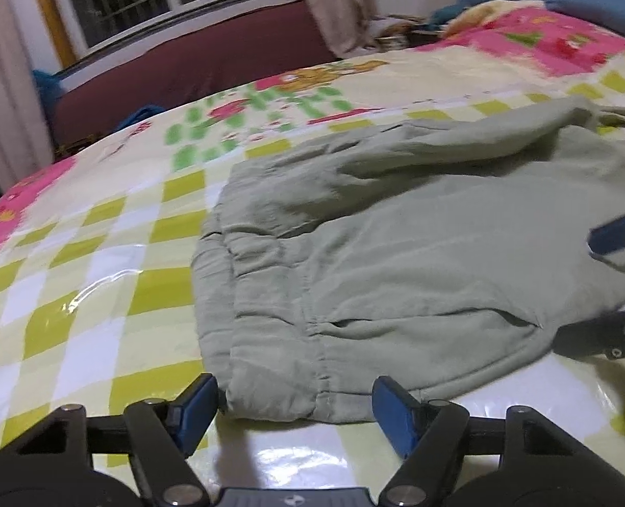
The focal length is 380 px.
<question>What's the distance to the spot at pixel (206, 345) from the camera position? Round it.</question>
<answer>roughly 19 centimeters</answer>
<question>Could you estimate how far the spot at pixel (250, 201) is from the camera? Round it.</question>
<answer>roughly 31 centimeters</answer>
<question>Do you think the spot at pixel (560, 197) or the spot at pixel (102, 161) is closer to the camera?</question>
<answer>the spot at pixel (560, 197)</answer>
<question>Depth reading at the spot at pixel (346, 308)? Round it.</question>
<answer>roughly 21 centimeters</answer>
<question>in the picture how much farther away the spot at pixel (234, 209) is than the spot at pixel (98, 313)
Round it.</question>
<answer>roughly 7 centimeters</answer>
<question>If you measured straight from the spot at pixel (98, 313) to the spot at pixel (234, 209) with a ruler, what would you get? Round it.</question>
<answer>roughly 14 centimeters</answer>
